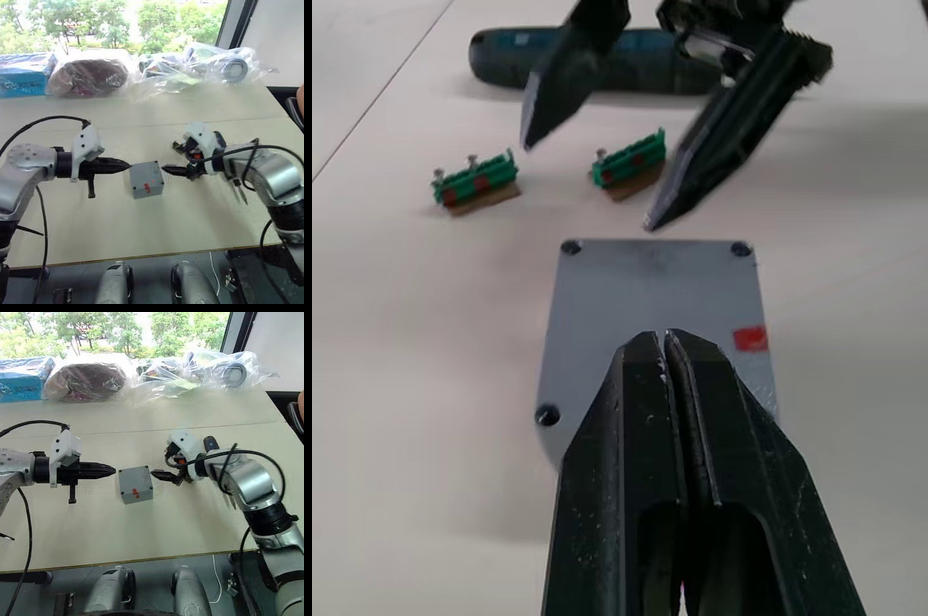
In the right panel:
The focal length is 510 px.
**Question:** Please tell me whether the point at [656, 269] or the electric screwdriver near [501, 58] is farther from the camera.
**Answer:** The electric screwdriver near [501, 58]

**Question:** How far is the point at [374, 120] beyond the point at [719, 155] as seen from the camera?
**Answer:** 173 mm

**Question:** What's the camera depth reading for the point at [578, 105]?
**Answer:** 236 mm

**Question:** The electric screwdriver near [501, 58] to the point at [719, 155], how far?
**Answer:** 234 mm

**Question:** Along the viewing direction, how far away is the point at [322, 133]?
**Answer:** 340 mm

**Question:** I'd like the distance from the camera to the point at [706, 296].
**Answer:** 170 mm

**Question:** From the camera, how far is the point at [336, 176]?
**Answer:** 313 mm

